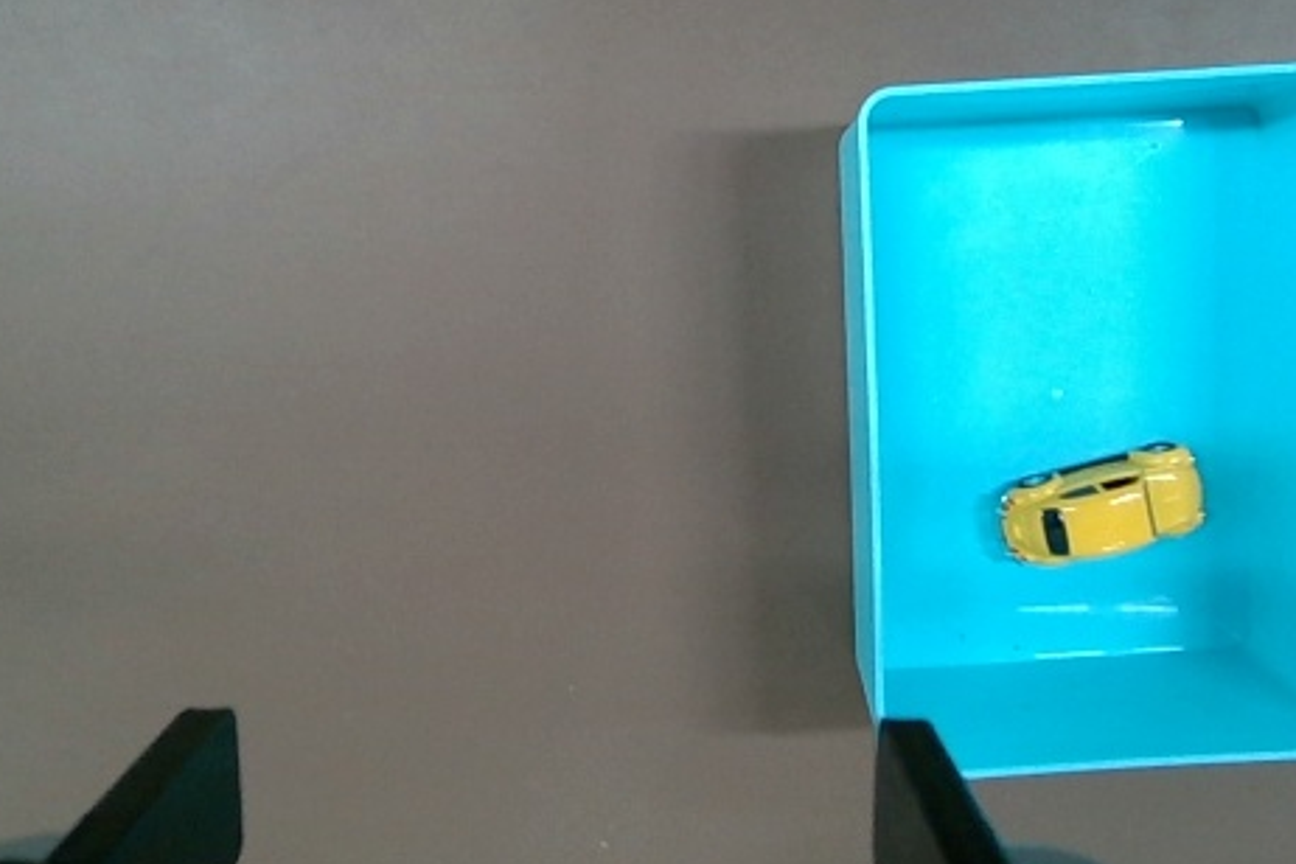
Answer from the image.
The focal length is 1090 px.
Input: What's the distance to the teal bin from the camera position?
A. 2710 mm
B. 1249 mm
C. 5882 mm
D. 575 mm
Output: D
Input: Quick question, how long is the yellow car?
A. 30 mm
B. 45 mm
C. 68 mm
D. 102 mm
Output: D
Input: To grasp the yellow car, what opening width is needed?
A. 12 mm
B. 50 mm
C. 25 mm
Output: B
Input: Estimate how far from the lens the yellow car is.
A. 556 mm
B. 337 mm
C. 919 mm
D. 204 mm
Output: A
